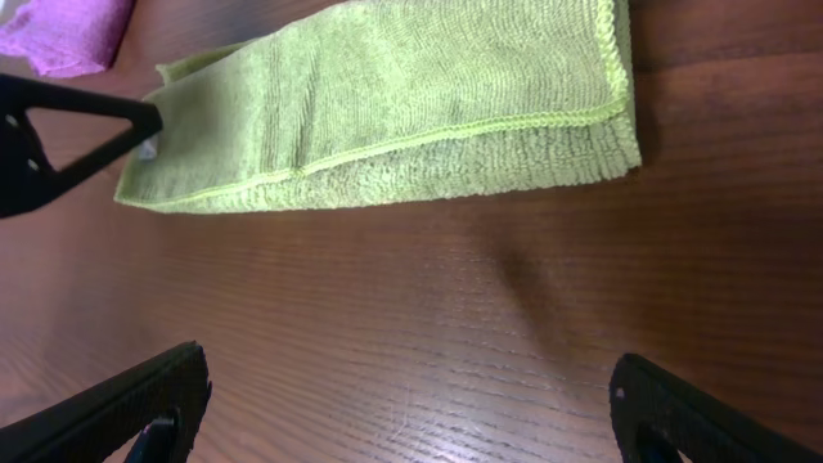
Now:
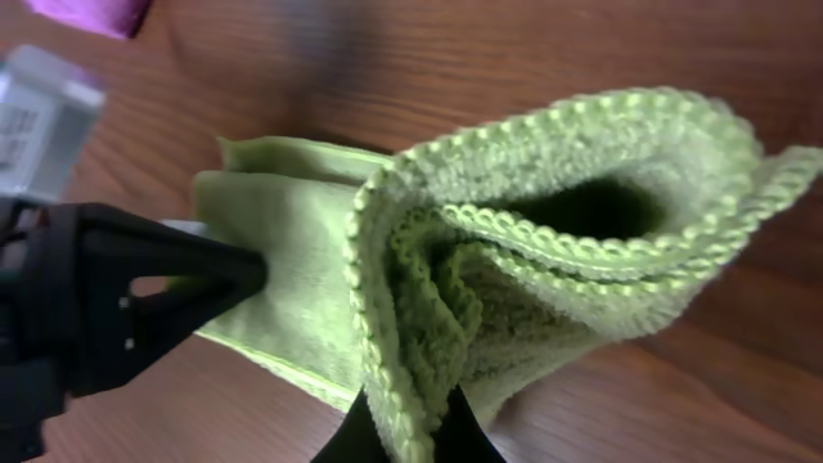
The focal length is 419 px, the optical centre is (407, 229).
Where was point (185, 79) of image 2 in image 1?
[148, 77]
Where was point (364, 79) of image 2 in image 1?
[265, 21]
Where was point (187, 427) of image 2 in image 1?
[162, 328]
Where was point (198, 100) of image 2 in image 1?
[157, 88]
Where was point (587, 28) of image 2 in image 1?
out of view
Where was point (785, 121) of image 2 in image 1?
out of view
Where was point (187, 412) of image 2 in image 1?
[161, 316]
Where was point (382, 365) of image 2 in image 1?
moved
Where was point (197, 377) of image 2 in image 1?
[167, 285]
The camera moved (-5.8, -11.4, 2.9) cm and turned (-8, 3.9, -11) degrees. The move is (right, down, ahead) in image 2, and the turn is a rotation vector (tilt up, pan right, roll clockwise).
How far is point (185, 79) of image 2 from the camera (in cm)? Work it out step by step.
In image 1: (148, 77)
Lens distortion: small
Without the rotation = (148, 77) rotated by (8, -3.9, 11) degrees = (130, -59)
Disparity in y = -59 - 79 = -138 px
Pixels from centre = -59 - 229 = -288 px
Depth = (focal length * move down - pixels from centre * move ahead) / disparity = (419 * (-11.4) - (-288) * 2.9) / (-138) = (-4776.6 - (-835.2)) / (-138) = -3941.4 / (-138) = 28.6 cm
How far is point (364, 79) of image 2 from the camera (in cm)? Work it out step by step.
In image 1: (265, 21)
Lens distortion: small
Without the rotation = (265, 21) rotated by (8, -3.9, 11) degrees = (272, -94)
Disparity in y = -94 - 79 = -173 px
Pixels from centre = -94 - 229 = -323 px
Depth = (focal length * move down - pixels from centre * move ahead) / disparity = (419 * (-11.4) - (-323) * 2.9) / (-173) = (-4776.6 - (-936.7)) / (-173) = -3839.9 / (-173) = 22.2 cm
